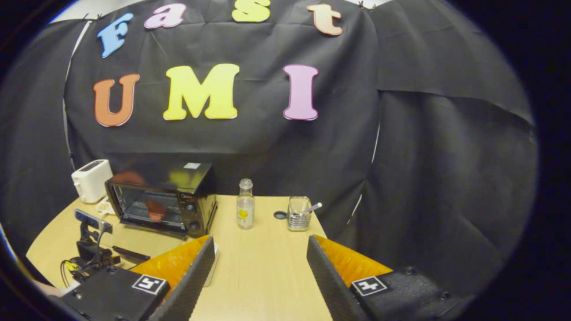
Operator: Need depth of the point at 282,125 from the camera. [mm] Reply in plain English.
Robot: 848 millimetres.
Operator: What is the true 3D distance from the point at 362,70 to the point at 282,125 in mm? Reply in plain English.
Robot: Approximately 564 millimetres.
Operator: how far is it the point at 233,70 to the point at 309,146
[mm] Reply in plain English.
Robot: It comes to 551 millimetres.
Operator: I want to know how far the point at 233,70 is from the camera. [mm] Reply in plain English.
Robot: It's about 748 millimetres away.
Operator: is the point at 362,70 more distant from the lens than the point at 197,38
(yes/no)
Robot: Yes
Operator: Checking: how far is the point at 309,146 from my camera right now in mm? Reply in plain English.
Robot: I'd say 904 millimetres.
